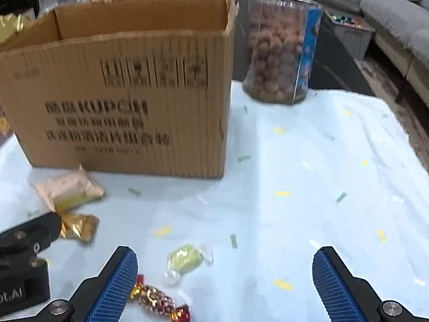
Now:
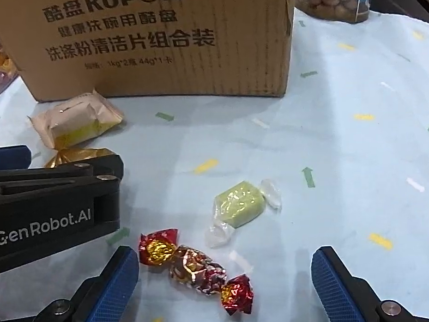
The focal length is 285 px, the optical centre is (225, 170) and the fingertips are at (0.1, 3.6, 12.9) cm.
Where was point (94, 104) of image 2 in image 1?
[83, 181]
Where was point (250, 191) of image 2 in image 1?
[192, 251]
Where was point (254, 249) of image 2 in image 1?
[194, 288]
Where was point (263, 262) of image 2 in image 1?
[200, 296]
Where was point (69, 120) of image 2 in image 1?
[64, 192]
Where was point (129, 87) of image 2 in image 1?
[109, 166]
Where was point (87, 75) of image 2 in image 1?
[76, 154]
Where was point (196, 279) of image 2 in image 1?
[156, 305]
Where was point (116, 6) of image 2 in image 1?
[101, 111]
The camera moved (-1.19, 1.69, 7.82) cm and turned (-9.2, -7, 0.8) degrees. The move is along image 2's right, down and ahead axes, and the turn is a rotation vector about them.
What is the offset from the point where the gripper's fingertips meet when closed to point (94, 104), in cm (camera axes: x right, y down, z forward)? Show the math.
Match in image 1: (83, 181)
Lens distortion: too large to triangulate
Depth ~ 18.3 cm
Right of the camera ~ -9.3 cm
Down from the camera ~ -4.7 cm
Offset = (right, down, depth) - fingertips = (-9.3, -4.7, 18.3) - (0.1, 3.6, 12.9) = (-9.4, -8.3, 5.4) cm
Between the fingers? no
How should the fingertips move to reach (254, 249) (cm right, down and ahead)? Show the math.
Match in image 1: (194, 288)
Lens distortion: too large to triangulate
Depth ~ 14.1 cm
Right of the camera = (x - centre x) * depth / focal length = (254 - 225) * 14.1 / 285 = 1.4 cm
Down from the camera = (y - centre y) * depth / focal length = (249 - 170) * 14.1 / 285 = 3.9 cm
Offset = (right, down, depth) - fingertips = (1.4, 3.9, 14.1) - (0.1, 3.6, 12.9) = (1.3, 0.3, 1.2) cm
Between the fingers? maybe
